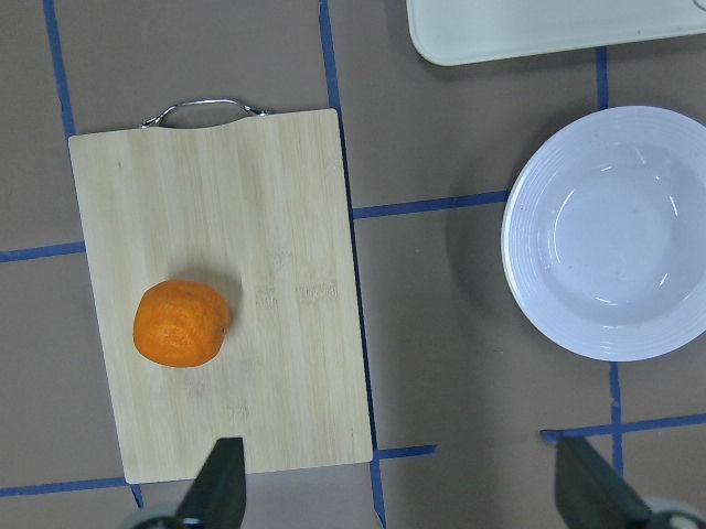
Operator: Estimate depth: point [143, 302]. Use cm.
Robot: Around 41.4 cm
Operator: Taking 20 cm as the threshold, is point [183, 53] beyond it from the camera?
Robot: Yes
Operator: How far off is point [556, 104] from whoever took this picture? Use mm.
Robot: Around 458 mm
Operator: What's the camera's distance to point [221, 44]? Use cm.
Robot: Around 45.1 cm
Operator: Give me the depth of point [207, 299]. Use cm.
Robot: Around 42.9 cm
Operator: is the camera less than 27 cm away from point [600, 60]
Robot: No
